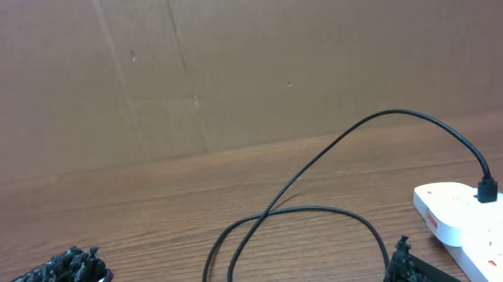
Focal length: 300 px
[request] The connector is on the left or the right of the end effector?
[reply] Right.
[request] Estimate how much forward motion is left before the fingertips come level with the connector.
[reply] 6.2 inches.
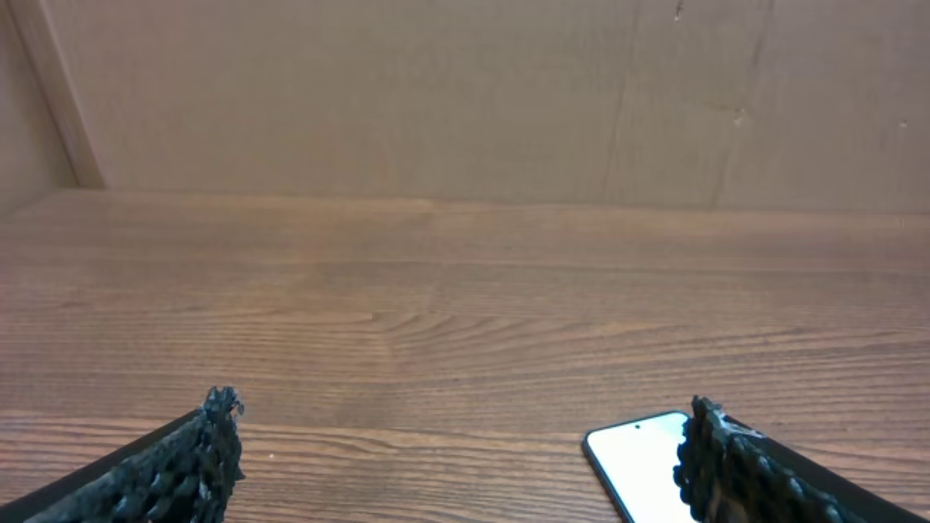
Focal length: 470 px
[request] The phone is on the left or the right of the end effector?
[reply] Right.
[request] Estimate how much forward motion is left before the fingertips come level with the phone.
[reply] 5.3 inches.
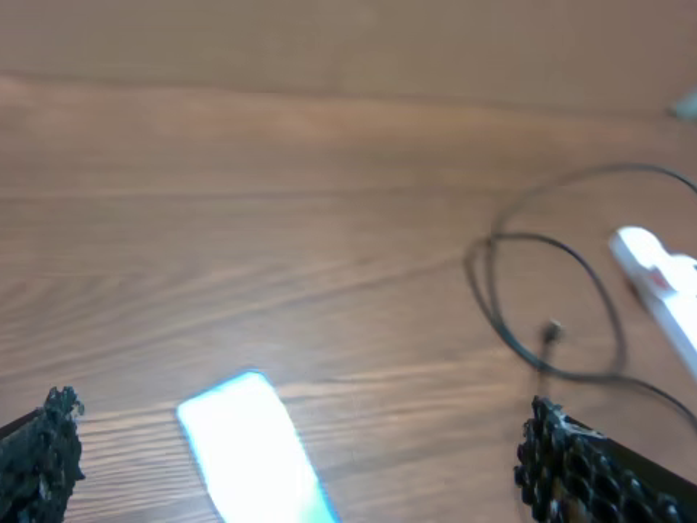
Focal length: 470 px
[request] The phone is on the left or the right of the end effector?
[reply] Left.
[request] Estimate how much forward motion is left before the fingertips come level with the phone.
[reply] 7.3 inches.
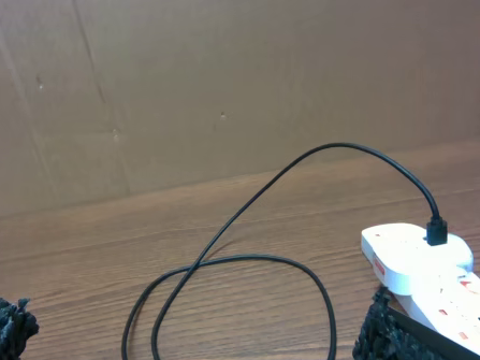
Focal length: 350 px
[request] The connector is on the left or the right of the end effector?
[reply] Right.
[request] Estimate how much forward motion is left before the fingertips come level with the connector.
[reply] 6.7 inches.
